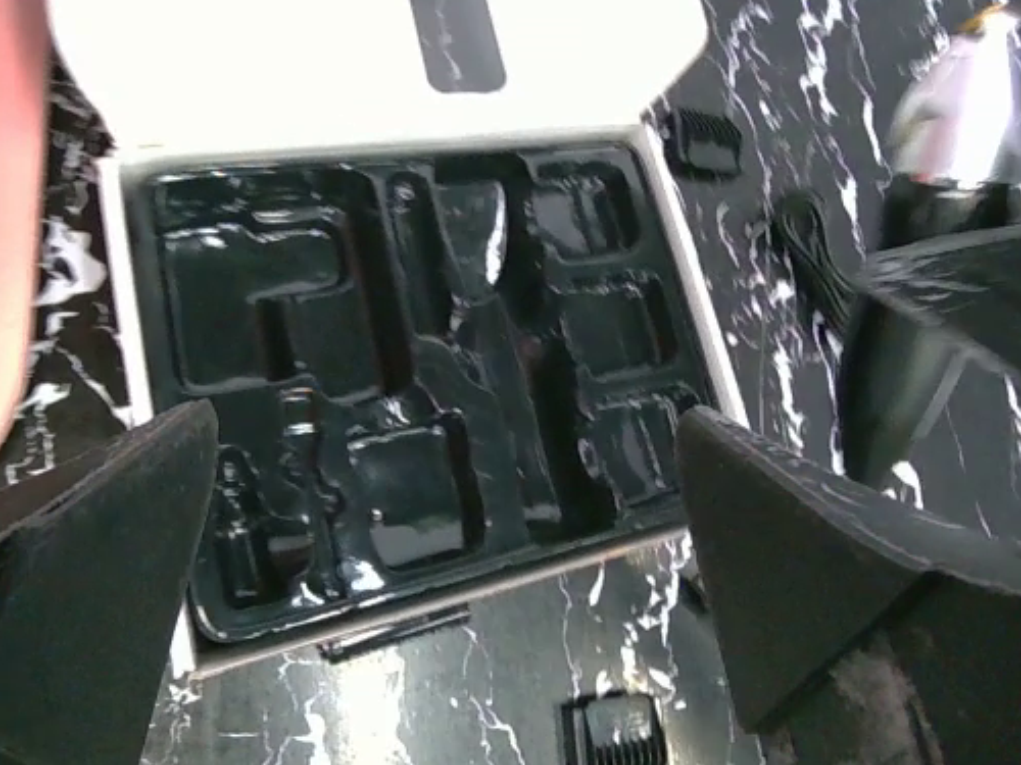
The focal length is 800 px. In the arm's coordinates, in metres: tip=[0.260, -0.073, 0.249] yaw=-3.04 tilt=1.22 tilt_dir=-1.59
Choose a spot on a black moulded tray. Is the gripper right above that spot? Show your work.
Black moulded tray: pixel (444, 358)
Spot straight below the gripper: (299, 513)
Gap right in the picture ≈ 0.060 m
Gap up in the picture ≈ 0.071 m
Picture right, in the arm's axes = (cos(yaw), sin(yaw)) = (cos(-3.04), sin(-3.04)) = (-0.995, -0.101)
Picture up, in the arm's axes = (-sin(yaw), cos(yaw)) = (0.101, -0.995)
Move = gap right * picture right + gap up * picture up = 0.060 * (-0.995, -0.101) + 0.071 * (0.101, -0.995) = (-0.053, -0.077) m
Goal = tip + move = (0.260, -0.073) + (-0.053, -0.077) = (0.207, -0.150) m
Distance to move = sqrt((-0.053)^2 + (-0.077)^2) = 0.093 m
Lined up (within 0.02 m)? 0.093 >= 0.02, so no
